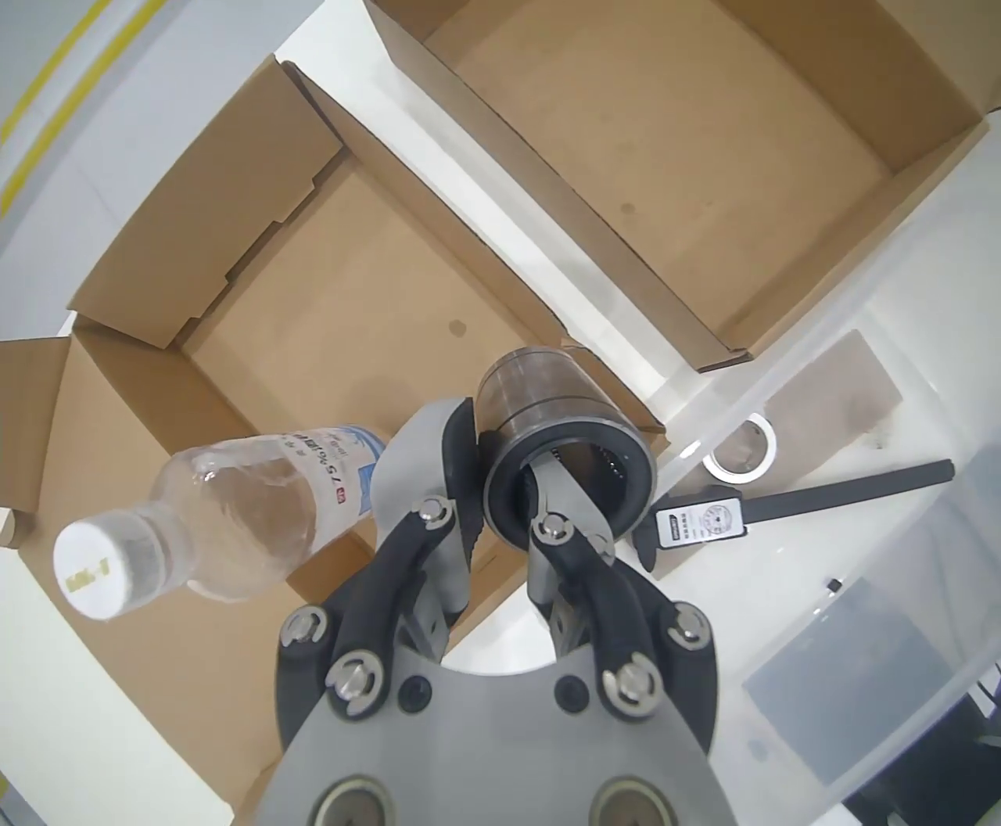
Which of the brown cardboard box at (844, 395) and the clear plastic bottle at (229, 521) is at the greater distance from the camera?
The brown cardboard box.
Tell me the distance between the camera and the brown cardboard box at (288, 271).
27.4 cm.
